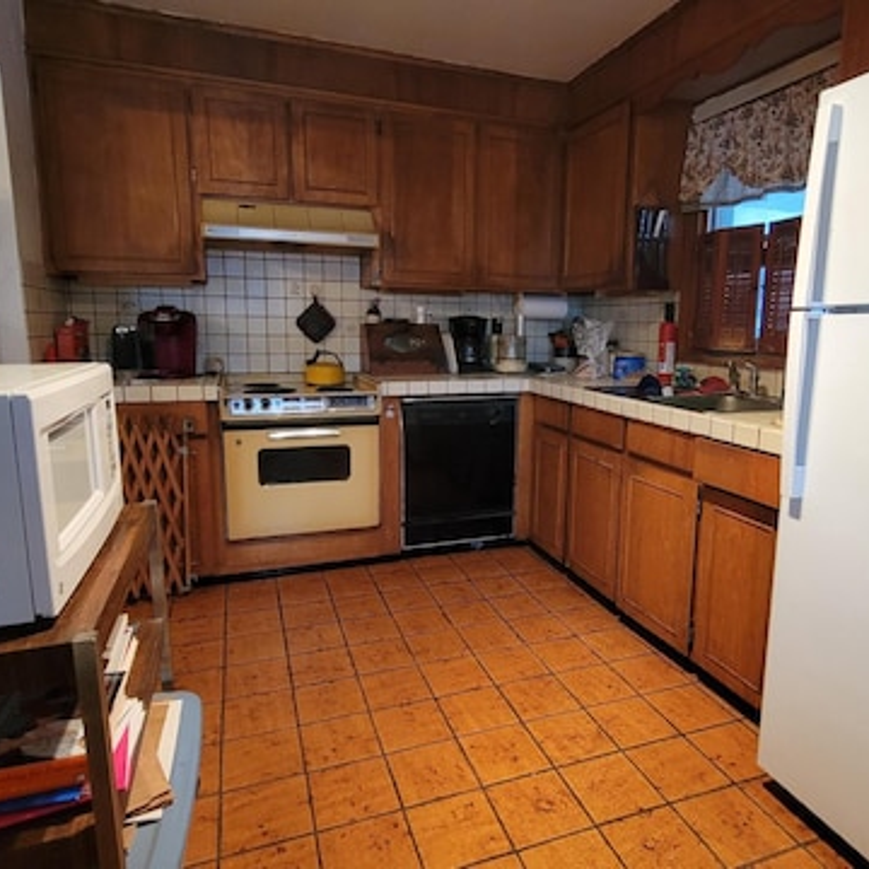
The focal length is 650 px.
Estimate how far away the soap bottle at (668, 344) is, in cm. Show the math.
Edge pixels: (667, 302), (667, 386)
Physical size ~ 38.0 cm
Size in the image = 386 - 302 = 84 px
Distance from the camera = focal length * physical size / size in the image = 650 * 38.0 / 84 = 294.0 cm
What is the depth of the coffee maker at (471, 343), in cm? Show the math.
Edge pixels: (468, 314), (468, 372)
Physical size ~ 31.0 cm
Size in the image = 372 - 314 = 58 px
Distance from the camera = focal length * physical size / size in the image = 650 * 31.0 / 58 = 347.4 cm
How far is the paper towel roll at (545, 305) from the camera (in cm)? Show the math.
Edge pixels: (515, 306), (569, 308)
Physical size ~ 29.7 cm
Size in the image = sqrt((569 - 515)**2 + (308 - 306)**2) = 54 px
Distance from the camera = focal length * physical size / size in the image = 650 * 29.7 / 54 = 357.5 cm
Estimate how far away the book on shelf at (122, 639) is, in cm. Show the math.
Edge pixels: (128, 615), (105, 673)
Physical size ~ 10.0 cm
Size in the image = sqrt((128 - 105)**2 + (673 - 615)**2) = 62 px
Distance from the camera = focal length * physical size / size in the image = 650 * 10.0 / 62 = 104.8 cm
